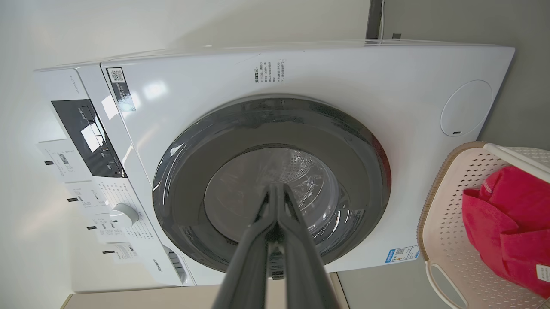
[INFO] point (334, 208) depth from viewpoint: 53 cm
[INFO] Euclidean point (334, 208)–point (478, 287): 34 cm
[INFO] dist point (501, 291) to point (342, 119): 48 cm
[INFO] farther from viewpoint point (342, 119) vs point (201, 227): point (201, 227)
